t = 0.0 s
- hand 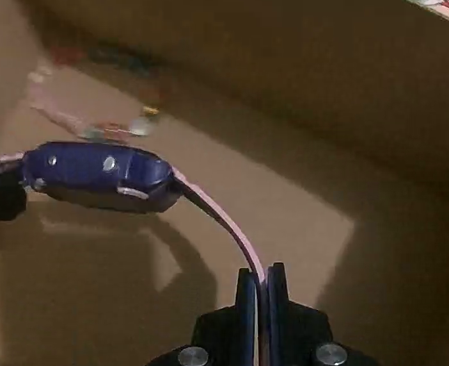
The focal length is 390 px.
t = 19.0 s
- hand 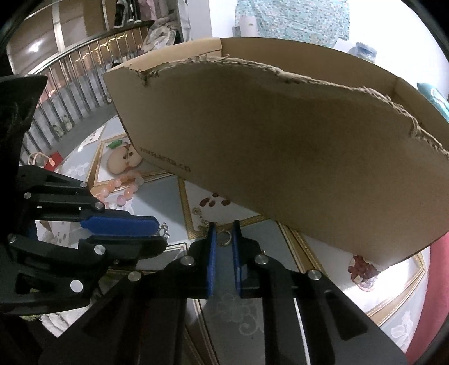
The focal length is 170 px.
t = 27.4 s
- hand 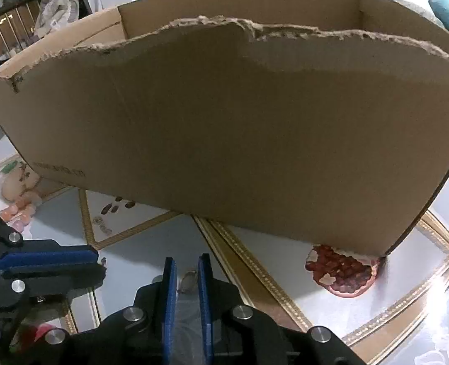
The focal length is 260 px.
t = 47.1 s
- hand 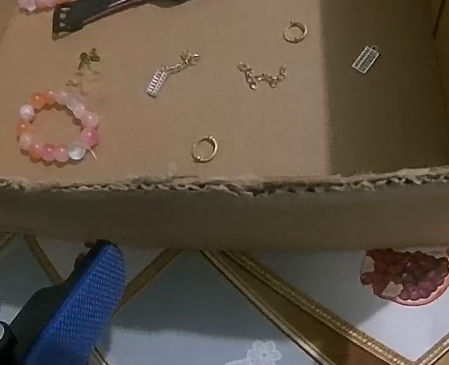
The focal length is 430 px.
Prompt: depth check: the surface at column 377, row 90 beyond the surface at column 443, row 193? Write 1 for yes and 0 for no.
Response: 1

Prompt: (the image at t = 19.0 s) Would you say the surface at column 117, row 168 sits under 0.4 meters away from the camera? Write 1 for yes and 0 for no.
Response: 1

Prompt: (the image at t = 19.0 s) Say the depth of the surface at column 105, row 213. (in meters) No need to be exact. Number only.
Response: 0.10

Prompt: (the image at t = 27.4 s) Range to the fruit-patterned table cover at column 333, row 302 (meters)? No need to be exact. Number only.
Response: 0.11

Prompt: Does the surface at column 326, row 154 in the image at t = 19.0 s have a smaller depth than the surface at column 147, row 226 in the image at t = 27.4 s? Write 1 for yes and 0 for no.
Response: 1

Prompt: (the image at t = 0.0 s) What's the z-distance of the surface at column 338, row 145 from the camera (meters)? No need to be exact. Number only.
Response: 0.18

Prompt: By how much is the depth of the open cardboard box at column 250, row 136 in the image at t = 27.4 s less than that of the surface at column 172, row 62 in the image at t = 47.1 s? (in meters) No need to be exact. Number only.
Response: 0.14

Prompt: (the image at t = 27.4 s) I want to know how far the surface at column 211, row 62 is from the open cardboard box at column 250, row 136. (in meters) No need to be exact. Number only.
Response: 0.03

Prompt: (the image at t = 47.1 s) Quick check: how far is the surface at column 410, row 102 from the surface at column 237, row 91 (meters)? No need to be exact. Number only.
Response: 0.09

